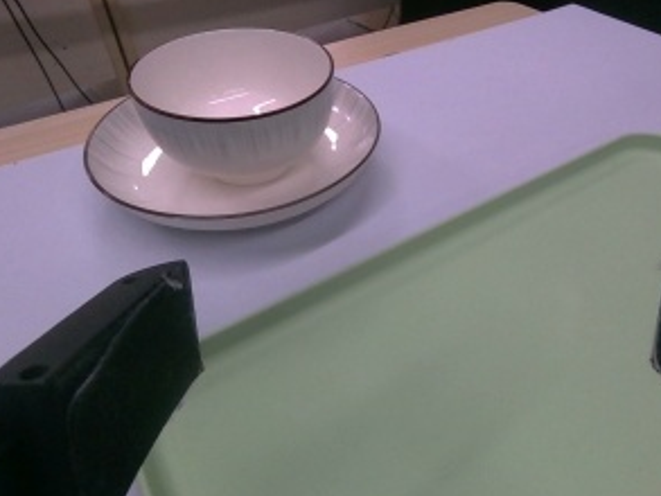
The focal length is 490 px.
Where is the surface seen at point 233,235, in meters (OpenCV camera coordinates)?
(-0.056, -0.007, 0.292)

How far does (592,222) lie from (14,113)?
1449 mm

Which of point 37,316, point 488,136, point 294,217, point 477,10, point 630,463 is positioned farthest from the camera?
point 477,10

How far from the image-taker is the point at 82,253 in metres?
0.286

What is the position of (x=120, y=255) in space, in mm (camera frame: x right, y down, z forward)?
(-115, 4, 283)

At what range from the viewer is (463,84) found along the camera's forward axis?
416 millimetres

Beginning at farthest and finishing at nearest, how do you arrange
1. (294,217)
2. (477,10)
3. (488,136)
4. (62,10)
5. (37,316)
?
(62,10), (477,10), (488,136), (294,217), (37,316)

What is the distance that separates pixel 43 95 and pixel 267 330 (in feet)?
4.499

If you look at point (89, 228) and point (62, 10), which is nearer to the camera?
point (89, 228)

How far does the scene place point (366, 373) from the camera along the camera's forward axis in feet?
0.713

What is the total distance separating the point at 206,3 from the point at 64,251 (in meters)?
1.328

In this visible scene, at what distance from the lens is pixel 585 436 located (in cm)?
19.1

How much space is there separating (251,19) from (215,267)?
4.678ft

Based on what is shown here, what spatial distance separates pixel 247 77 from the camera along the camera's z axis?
0.332 meters

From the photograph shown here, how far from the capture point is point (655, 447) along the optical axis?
186mm

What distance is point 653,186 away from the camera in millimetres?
303

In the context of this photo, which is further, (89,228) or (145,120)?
(89,228)

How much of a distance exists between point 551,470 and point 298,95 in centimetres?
25.2

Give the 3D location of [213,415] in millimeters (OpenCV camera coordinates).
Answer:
(-48, 69, 207)

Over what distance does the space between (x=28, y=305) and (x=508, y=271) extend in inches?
9.74

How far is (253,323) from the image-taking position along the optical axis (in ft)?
0.759

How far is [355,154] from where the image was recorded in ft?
1.039

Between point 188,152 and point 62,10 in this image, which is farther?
point 62,10
